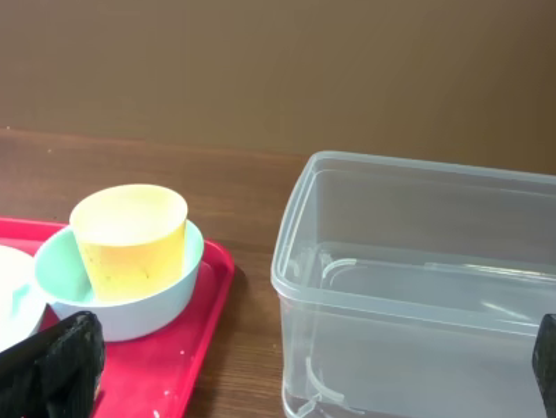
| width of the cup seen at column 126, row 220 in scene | 72 mm |
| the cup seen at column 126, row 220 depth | 316 mm |
